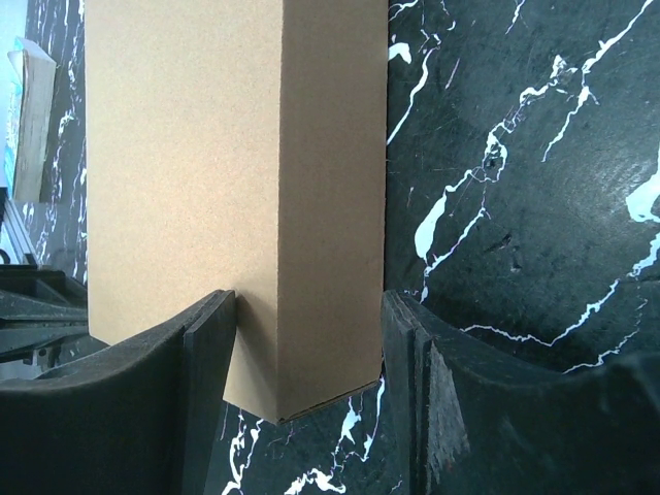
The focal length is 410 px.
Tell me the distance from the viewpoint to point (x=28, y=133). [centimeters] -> 52.9 cm
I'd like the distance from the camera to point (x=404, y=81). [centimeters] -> 17.1 cm
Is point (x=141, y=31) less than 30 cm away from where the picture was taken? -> yes
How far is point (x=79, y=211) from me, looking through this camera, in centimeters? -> 45.6 cm
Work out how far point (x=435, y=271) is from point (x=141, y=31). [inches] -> 7.1 in
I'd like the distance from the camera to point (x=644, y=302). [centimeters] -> 11.8 cm
